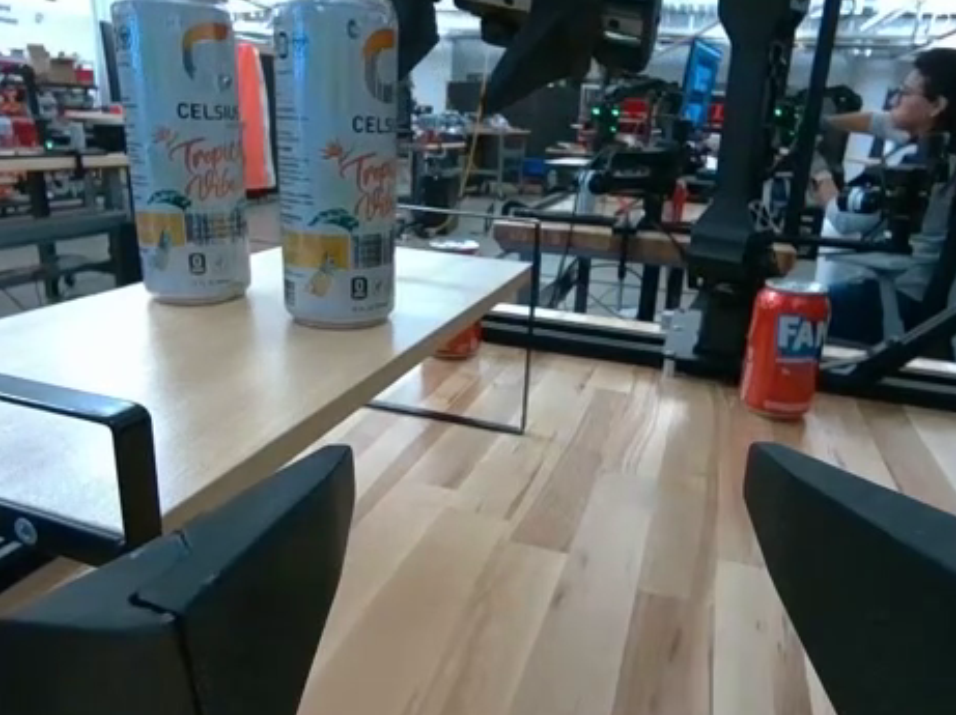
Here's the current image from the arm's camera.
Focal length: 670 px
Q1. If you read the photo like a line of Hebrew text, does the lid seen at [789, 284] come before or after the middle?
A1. before

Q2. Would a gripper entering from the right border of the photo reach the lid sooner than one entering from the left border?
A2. yes

